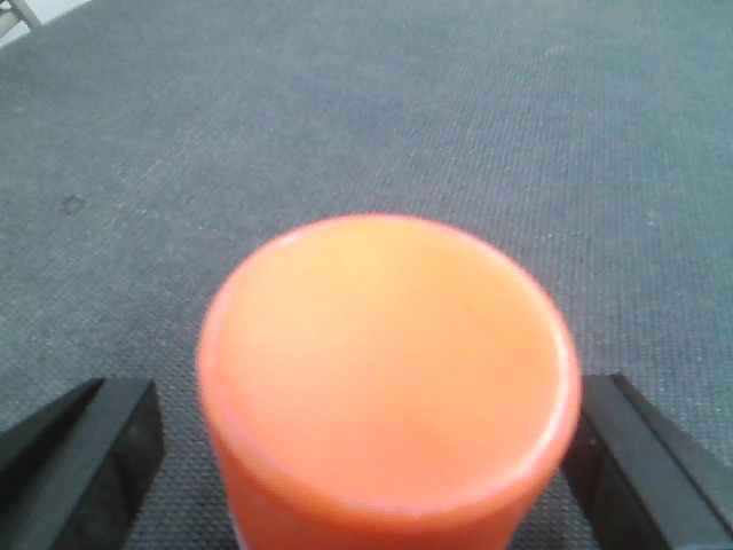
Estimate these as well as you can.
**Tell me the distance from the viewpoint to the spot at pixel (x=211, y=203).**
19.5 cm

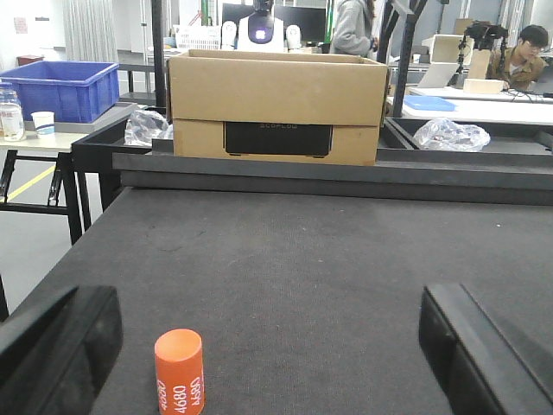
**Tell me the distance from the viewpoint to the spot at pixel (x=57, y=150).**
132.3 cm

